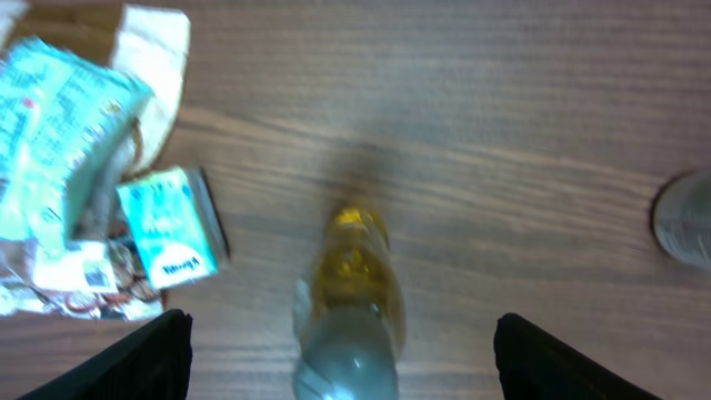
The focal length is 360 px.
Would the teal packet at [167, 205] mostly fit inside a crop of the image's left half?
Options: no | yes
yes
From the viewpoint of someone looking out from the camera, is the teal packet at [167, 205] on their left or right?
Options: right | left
left
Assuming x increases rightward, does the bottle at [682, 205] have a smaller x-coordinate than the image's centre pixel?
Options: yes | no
no
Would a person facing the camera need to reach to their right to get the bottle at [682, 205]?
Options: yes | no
no
